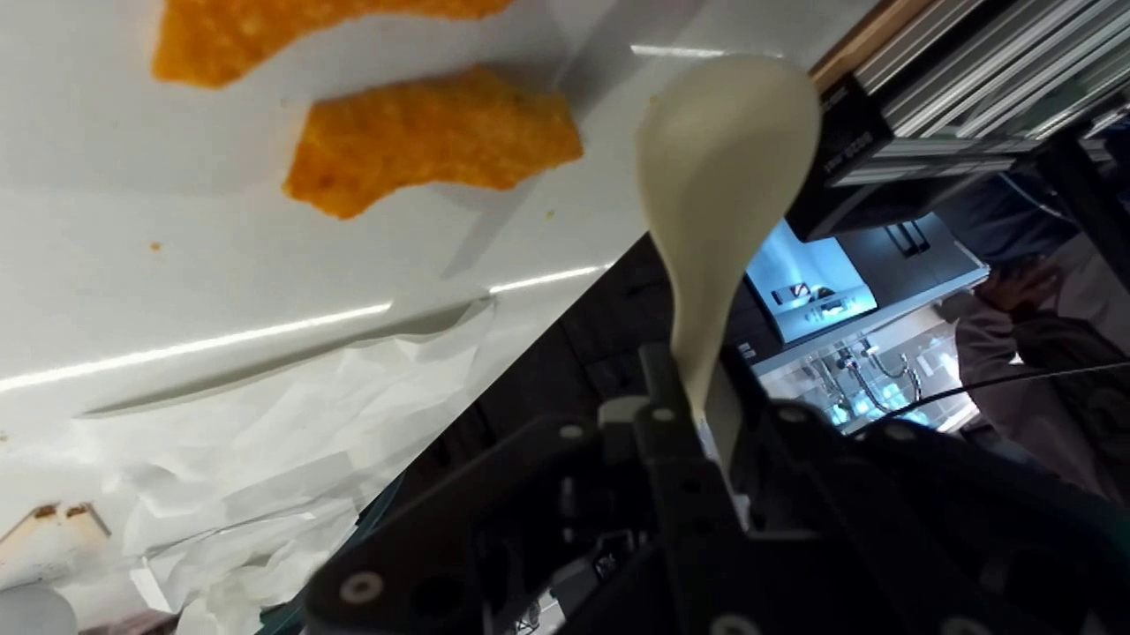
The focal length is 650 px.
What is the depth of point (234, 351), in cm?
16.7
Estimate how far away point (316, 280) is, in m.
0.152
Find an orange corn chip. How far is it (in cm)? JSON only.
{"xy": [456, 129], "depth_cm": 11.8}
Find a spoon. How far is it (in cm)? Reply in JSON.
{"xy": [727, 135], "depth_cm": 13.7}
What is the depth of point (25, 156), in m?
0.087
